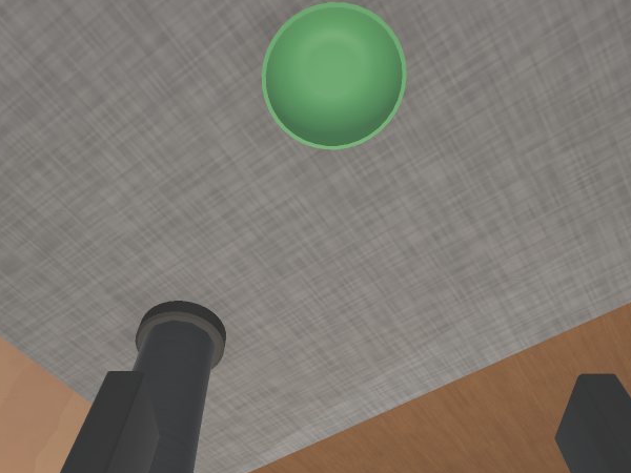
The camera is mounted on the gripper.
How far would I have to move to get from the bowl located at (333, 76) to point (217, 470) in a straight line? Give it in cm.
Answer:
roughly 52.1 cm
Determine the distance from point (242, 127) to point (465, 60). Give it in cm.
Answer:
roughly 18.3 cm
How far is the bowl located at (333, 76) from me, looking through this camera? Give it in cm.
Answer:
roughly 39.2 cm
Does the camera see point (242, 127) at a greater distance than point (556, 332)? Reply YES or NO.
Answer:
NO
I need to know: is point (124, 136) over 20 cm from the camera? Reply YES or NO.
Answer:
YES
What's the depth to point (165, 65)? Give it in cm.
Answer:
roughly 38.8 cm
